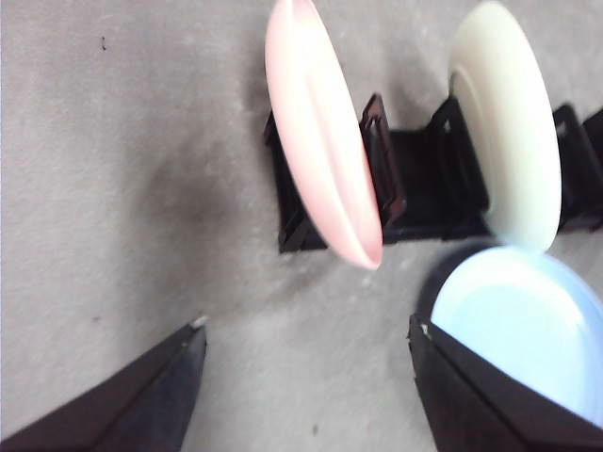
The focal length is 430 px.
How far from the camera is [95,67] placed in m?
0.387

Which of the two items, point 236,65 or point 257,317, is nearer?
point 257,317

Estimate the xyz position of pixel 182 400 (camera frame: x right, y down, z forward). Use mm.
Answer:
(-31, 42, 104)

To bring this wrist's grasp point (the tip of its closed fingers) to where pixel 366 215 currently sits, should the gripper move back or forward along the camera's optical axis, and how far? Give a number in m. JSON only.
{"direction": "forward", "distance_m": 0.196}

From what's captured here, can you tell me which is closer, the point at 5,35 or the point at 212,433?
the point at 212,433

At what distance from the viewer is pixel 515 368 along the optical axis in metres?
0.387

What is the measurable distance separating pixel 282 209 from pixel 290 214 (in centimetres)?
3.9

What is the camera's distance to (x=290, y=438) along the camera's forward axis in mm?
319

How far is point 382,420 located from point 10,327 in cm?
28.2

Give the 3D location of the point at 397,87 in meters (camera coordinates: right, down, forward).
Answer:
(0.098, -0.155, 0.478)

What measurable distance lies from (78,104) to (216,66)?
0.427 ft

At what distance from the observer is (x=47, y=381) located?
29.1 cm

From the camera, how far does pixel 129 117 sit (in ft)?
1.240

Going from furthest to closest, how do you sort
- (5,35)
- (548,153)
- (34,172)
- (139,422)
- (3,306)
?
(5,35), (34,172), (3,306), (548,153), (139,422)

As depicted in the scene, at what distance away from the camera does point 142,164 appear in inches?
14.38

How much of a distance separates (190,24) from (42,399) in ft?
1.167

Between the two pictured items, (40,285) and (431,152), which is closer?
(40,285)

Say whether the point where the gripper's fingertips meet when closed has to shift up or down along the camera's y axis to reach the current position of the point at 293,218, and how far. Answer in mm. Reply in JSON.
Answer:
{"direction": "up", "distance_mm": 35}

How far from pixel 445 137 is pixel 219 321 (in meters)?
0.273

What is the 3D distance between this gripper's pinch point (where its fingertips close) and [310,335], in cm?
23.5

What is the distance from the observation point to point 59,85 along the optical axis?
0.371 metres

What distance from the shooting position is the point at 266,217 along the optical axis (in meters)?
0.378

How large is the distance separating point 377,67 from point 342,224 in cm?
30.4

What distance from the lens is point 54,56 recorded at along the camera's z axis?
38.0 centimetres

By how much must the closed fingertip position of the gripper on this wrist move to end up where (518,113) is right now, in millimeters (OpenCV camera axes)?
(130, -100, 145)

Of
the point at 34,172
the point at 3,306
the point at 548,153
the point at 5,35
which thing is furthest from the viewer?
the point at 5,35

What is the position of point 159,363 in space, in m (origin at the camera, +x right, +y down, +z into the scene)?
(-0.033, 0.030, 0.095)
